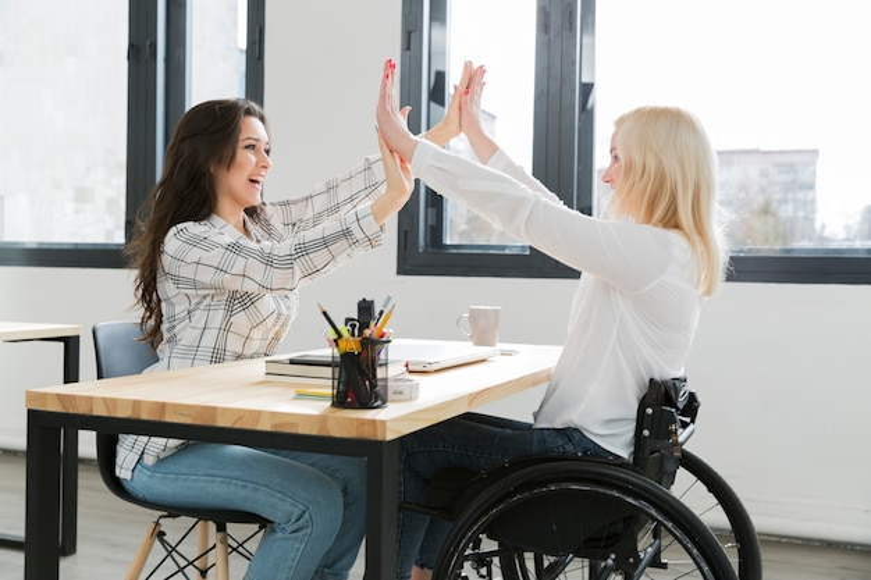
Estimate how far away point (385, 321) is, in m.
2.931
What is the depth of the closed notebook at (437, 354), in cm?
354.5
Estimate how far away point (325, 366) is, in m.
3.251
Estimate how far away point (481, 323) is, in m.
3.905
